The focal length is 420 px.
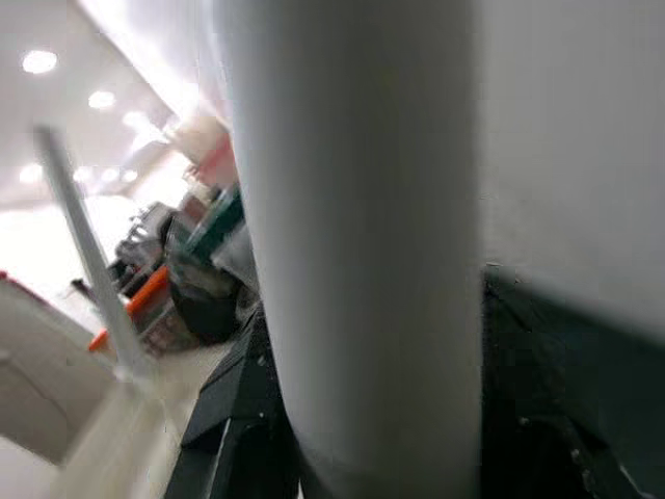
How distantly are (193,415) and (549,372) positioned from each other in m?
0.055

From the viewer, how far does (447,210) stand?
55mm

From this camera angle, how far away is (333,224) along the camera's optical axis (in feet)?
0.176

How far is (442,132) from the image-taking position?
0.051 meters

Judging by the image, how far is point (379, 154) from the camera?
0.165ft

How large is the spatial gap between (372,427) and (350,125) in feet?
0.128

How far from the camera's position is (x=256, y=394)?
61 millimetres

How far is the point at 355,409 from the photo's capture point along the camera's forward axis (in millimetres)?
56

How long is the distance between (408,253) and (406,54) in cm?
2.4

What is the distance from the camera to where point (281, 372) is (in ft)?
0.195

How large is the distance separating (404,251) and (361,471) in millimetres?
31

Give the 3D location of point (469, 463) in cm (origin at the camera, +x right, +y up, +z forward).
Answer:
(1.9, -3.1, 5.9)

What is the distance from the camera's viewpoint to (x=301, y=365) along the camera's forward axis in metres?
0.057

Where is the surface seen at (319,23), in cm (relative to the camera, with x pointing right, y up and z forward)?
(-0.1, 2.5, 4.6)

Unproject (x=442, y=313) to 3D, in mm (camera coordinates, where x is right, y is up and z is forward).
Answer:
(15, -10, 58)

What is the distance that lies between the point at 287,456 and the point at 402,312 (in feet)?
0.090

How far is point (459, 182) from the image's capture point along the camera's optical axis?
0.181 feet
